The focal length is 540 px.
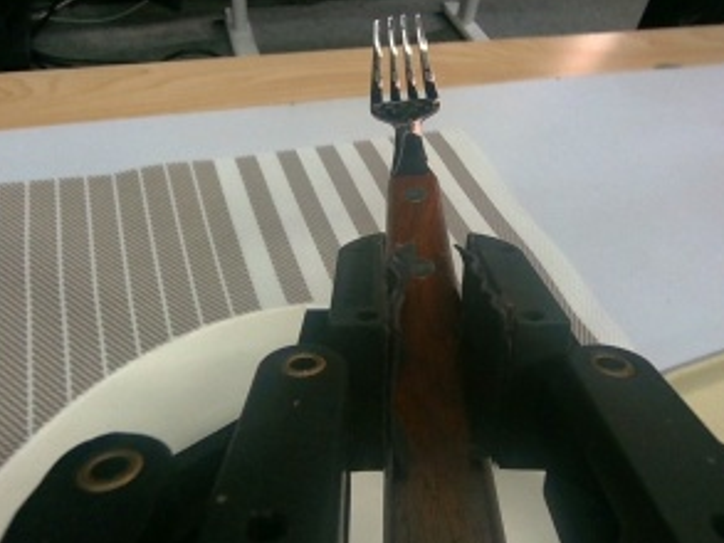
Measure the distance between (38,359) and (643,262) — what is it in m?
0.278

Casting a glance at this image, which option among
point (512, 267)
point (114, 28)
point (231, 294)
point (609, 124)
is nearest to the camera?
point (512, 267)

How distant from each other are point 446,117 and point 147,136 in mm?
178

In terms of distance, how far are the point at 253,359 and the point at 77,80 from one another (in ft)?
0.934

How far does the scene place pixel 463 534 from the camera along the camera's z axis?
0.234 feet

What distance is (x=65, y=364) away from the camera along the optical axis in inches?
8.05

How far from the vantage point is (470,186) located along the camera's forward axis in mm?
296

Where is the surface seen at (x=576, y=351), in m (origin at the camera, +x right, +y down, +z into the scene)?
(0.030, 0.011, 0.074)

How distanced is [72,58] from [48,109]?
1292 millimetres

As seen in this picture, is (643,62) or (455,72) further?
(643,62)

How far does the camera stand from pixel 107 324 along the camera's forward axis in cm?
21.7

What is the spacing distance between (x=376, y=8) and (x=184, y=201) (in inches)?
67.26

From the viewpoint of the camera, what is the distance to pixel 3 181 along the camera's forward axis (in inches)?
10.25

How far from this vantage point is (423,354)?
0.311ft

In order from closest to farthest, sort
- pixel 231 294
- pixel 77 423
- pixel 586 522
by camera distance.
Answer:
pixel 586 522 < pixel 77 423 < pixel 231 294

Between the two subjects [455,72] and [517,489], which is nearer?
[517,489]

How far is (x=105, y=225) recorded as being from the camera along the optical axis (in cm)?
25.0

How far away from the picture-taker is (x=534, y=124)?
34.3 centimetres

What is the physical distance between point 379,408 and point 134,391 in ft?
0.368

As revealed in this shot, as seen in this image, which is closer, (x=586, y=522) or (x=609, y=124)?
(x=586, y=522)

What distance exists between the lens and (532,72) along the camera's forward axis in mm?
420

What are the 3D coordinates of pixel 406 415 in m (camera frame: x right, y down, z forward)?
(0.007, 0.023, 0.085)

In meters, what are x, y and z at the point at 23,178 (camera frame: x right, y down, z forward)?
(-0.165, -0.045, 0.264)
